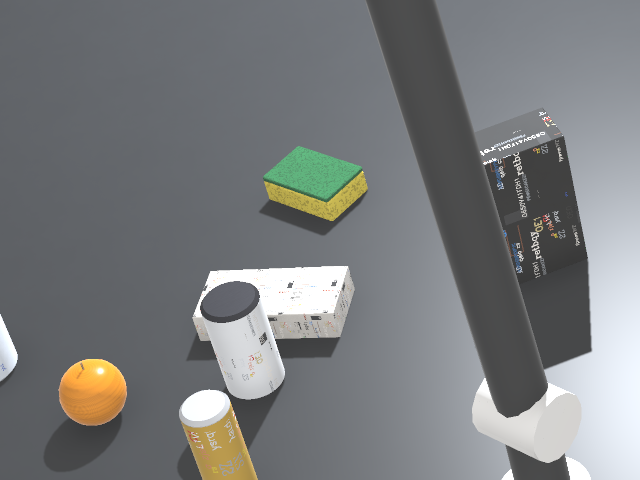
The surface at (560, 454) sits 1.93 m from the camera.
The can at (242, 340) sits 2.19 m from the camera.
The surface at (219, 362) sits 2.23 m from the camera.
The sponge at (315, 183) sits 2.48 m from the camera.
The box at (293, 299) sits 2.31 m from the camera.
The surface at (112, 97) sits 2.80 m from the camera.
